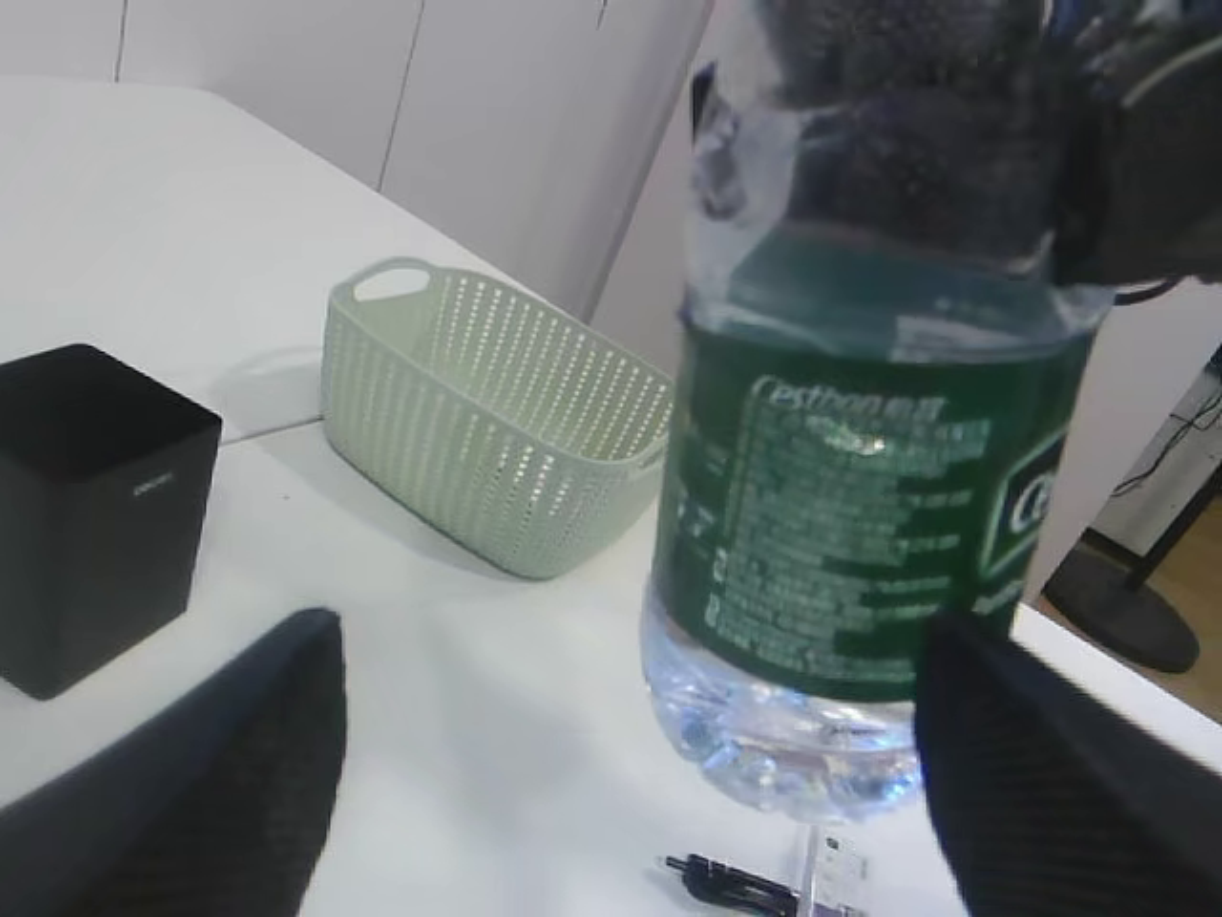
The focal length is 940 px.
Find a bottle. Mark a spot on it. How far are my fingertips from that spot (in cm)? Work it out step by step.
Where the fingertips would meet: at (630, 674), depth ≈ 12.0 cm
Bottle: at (884, 352), depth ≈ 9.7 cm
Ahead = object depth - fingertip depth = 9.7 - 12.0 = -2.3 cm
Right of the fingertips ≈ 2.6 cm
Down from the fingertips ≈ -3.9 cm
Straight-line distance = √(ahead² + right² + down²) = √((-2.3)² + 2.6² + (-3.9)²) = 5.2 cm
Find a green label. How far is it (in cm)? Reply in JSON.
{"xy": [850, 497], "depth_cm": 10.3}
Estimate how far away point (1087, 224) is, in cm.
9.2
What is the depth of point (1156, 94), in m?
0.088
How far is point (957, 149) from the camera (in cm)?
9.0
